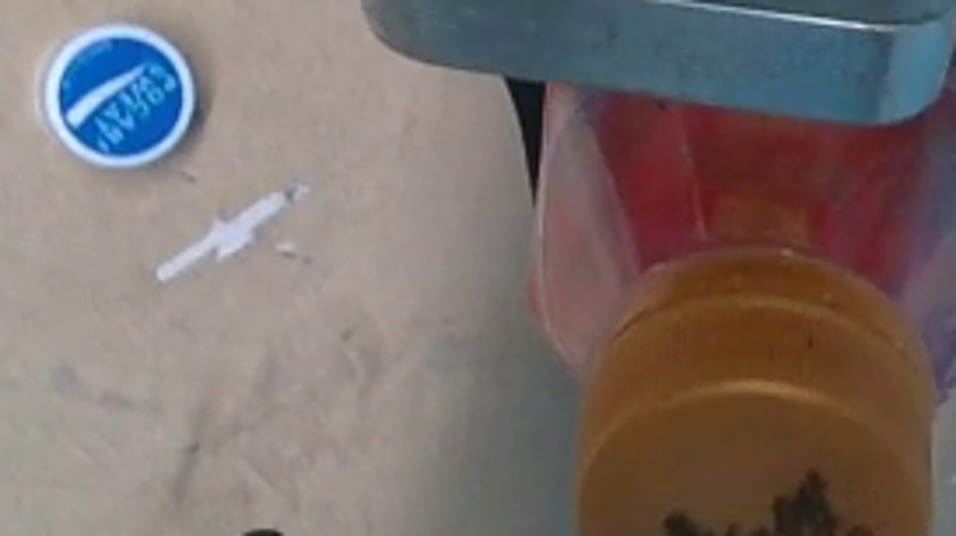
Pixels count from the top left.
(1) Tap the blue cap seen at <120, 85> on its left side, camera view. Does the blue cap seen at <120, 85> end up closer or farther, relative to the orange-brown cap seen at <758, 401>?
a) farther b) closer
Solution: b) closer
(2) Suppose the orange-brown cap seen at <758, 401> is dragged straight away from the blue cap seen at <120, 85>. Which way does it move in the camera's view, left or right?
a) right b) left
Solution: a) right
(3) If a sensor reports each object's distance from the lens in meters, which reading would be lower, the orange-brown cap seen at <758, 401> or the blue cap seen at <120, 85>?
a) the blue cap b) the orange-brown cap
Solution: b) the orange-brown cap
